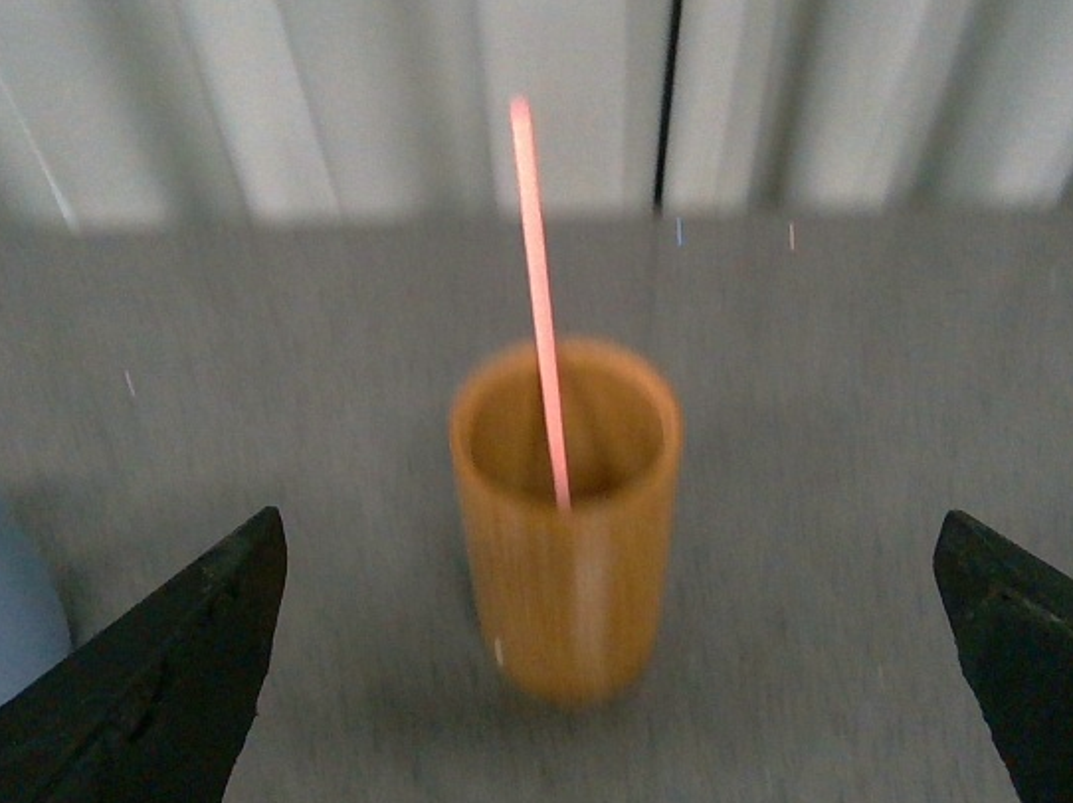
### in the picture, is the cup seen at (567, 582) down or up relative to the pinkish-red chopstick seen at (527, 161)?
Down.

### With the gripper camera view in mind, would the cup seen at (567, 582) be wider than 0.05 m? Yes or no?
Yes.

